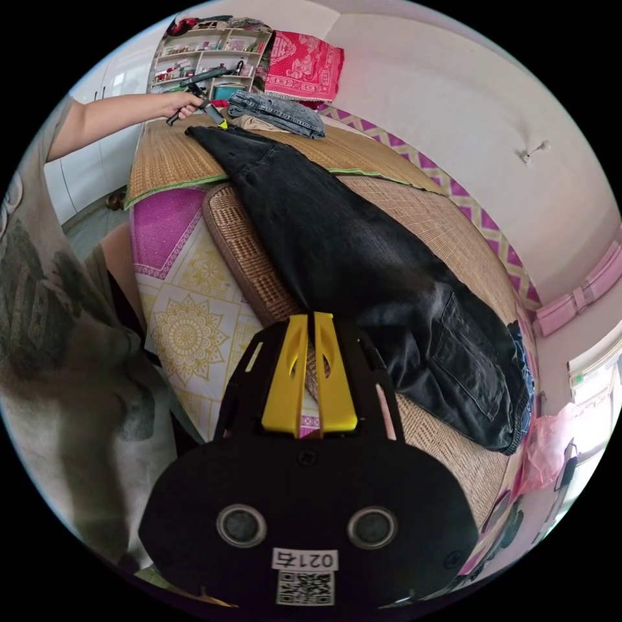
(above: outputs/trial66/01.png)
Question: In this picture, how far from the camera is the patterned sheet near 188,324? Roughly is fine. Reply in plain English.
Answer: Depth: 7 inches.

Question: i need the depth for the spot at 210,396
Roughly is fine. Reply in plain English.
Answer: The depth is 6 inches.

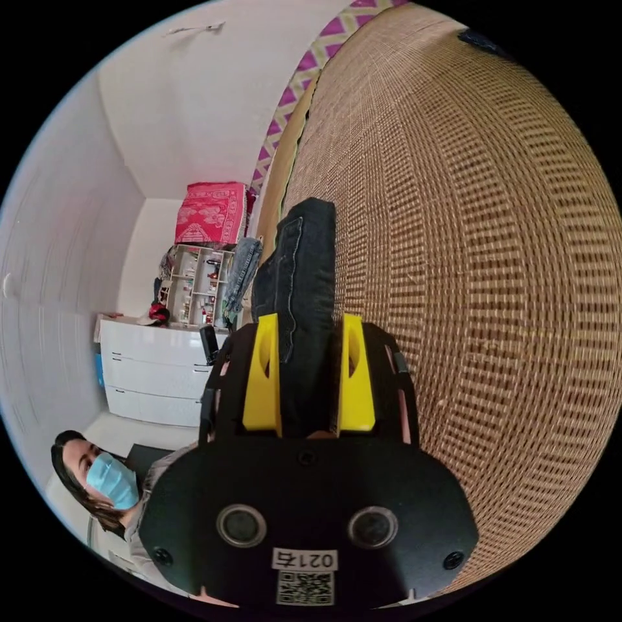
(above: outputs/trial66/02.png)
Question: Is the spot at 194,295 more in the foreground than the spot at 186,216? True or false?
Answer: False.

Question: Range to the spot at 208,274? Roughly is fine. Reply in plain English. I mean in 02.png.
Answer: Close to 106 inches.

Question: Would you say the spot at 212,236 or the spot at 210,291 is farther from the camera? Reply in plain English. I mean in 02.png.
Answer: The spot at 210,291 is the more distant one.

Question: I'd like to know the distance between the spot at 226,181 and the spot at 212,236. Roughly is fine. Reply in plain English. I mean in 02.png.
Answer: It's about 34 inches.

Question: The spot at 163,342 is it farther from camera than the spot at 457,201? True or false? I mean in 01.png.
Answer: False.

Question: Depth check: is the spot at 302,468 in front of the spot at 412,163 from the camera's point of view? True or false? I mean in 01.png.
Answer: True.

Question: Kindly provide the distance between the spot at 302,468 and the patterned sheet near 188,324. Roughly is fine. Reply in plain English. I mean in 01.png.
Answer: Around 7 inches, point to point.

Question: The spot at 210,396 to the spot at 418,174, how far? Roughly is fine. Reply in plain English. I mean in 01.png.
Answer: Roughly 73 inches in a straight line.

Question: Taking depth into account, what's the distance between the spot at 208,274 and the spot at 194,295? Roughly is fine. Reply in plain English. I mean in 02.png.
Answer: The distance is about 16 inches.

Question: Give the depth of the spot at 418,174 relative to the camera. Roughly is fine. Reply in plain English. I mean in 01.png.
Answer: 44 inches or so.

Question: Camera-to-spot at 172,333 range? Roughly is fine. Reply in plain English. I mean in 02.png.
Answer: It's about 82 inches away.

